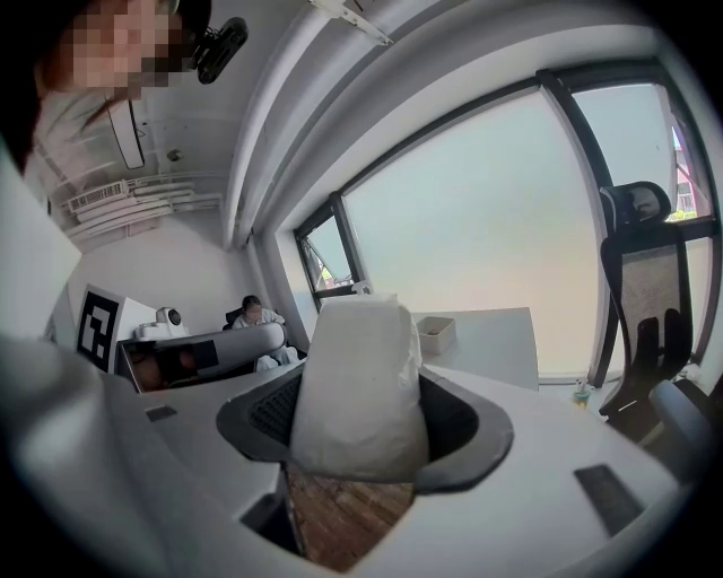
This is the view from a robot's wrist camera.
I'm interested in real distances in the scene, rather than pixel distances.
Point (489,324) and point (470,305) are 0.49 metres apart.
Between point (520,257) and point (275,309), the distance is 2.79 metres.
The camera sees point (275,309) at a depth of 2.40 metres.
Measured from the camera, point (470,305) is 0.97 metres away.
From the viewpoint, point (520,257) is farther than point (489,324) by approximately 0.18 metres.
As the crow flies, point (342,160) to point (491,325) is 1.17 metres.
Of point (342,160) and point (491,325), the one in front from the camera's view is point (491,325).
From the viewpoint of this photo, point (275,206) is 1.65 metres away.
